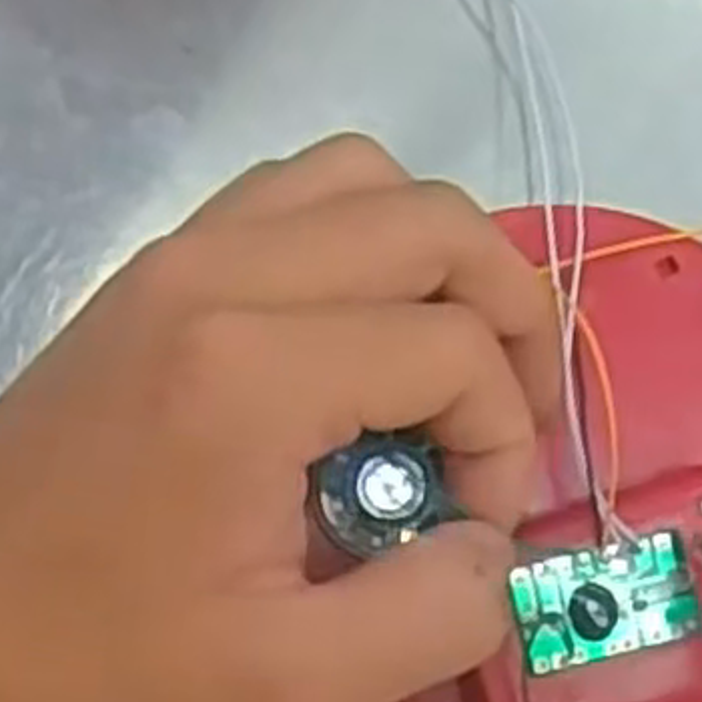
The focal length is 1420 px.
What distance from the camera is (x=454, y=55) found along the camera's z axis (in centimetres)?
32.2

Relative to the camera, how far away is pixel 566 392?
0.278 metres

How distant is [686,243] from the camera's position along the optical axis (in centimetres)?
30.3

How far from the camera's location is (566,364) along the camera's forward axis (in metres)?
0.281

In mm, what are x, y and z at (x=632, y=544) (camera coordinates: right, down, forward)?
(55, 38, 273)

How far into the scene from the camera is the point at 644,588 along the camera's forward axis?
27.3cm

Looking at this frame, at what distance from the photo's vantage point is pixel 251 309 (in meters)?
0.224

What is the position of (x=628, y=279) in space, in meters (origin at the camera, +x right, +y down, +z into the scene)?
(0.059, -0.015, 0.302)

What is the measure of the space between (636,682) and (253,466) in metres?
0.097

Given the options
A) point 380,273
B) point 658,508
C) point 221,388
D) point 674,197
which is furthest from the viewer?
point 674,197

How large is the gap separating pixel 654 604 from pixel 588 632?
0.57 inches

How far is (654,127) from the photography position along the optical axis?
1.040ft

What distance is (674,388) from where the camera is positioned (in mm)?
300

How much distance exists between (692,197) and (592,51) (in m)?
0.039

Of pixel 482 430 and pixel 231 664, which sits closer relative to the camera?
pixel 231 664

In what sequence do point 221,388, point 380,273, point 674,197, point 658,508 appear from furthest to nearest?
point 674,197
point 658,508
point 380,273
point 221,388

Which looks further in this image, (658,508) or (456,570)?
(658,508)

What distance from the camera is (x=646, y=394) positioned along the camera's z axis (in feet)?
0.984

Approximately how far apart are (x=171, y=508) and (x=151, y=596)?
14 millimetres

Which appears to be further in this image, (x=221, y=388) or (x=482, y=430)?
(x=482, y=430)

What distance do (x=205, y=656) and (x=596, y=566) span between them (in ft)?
0.288

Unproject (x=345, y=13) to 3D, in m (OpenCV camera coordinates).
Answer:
(-0.001, -0.074, 0.324)

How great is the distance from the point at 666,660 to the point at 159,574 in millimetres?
107
